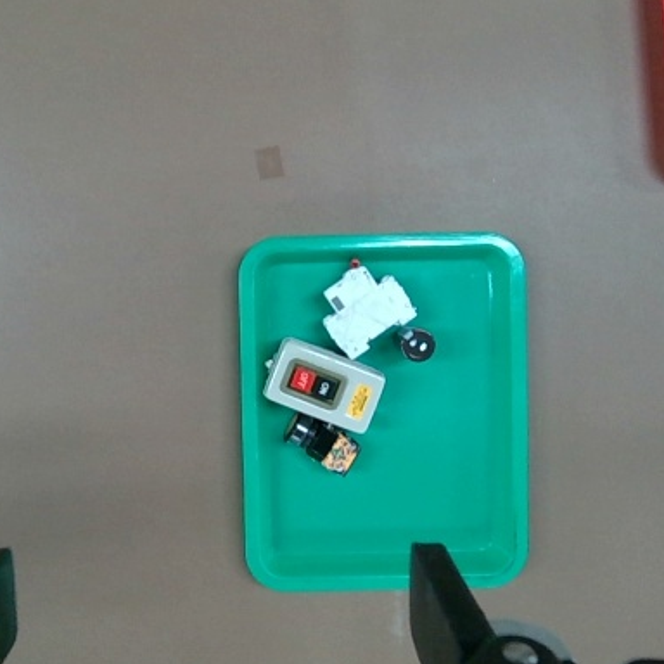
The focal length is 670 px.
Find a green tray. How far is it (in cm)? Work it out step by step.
Position in the image: (460, 472)
Opposite edges: (381, 236), (387, 589)
Span in pixels = √((387 − 381)² + (589 − 236)²) = 353 px
Real span ≈ 33.0 cm
Distance = focal length × real span / span in pixels = 670 × 33.0 / 353 = 62.6 cm
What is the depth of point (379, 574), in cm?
62.8
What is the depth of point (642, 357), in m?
0.640
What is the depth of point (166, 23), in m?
0.636
